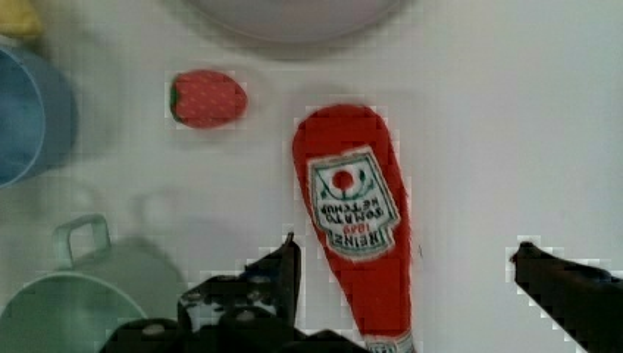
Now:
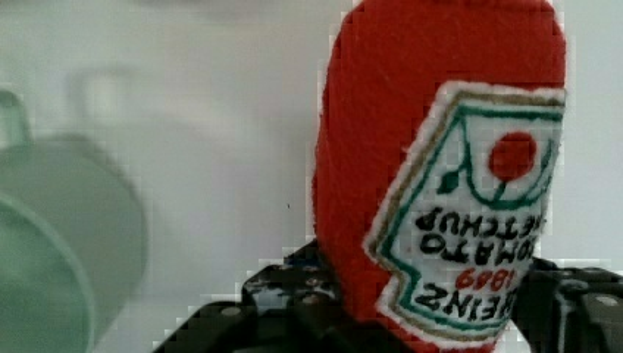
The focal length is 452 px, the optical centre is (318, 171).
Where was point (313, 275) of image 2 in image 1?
on the gripper
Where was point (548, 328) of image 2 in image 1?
on the gripper
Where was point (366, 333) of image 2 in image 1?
on the gripper
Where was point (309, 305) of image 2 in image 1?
on the gripper
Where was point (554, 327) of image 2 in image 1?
on the gripper
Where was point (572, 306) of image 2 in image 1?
on the gripper
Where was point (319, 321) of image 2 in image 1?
on the gripper
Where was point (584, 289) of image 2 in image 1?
on the gripper
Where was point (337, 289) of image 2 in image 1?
on the gripper
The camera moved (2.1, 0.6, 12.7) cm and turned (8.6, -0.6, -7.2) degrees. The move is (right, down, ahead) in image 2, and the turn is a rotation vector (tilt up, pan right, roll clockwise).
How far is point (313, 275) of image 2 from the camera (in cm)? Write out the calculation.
In image 1: it moves with the camera, so can't triangulate
Depth ≈ 12.4 cm
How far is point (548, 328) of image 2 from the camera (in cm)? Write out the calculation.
In image 1: it moves with the camera, so can't triangulate
Depth ≈ 12.3 cm
